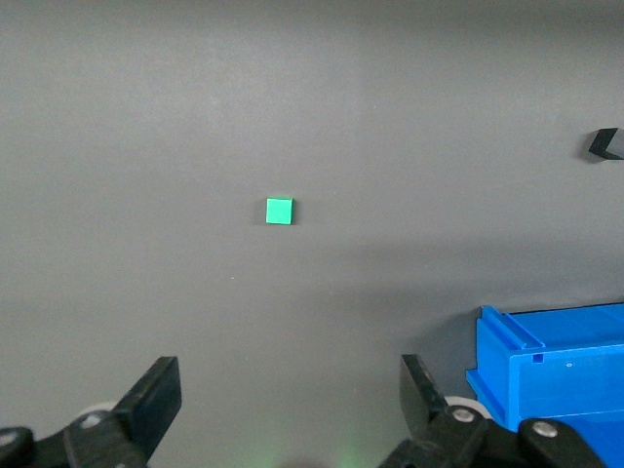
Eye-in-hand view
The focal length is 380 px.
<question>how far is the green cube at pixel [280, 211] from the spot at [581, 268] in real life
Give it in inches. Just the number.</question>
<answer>19.2</answer>
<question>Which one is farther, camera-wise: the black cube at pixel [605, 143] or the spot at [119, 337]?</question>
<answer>spot at [119, 337]</answer>
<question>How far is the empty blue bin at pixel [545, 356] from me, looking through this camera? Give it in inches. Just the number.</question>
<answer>18.5</answer>
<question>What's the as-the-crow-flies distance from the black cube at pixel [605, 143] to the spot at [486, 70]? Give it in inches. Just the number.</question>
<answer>7.8</answer>
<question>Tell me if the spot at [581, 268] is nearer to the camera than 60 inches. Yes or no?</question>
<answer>Yes.</answer>
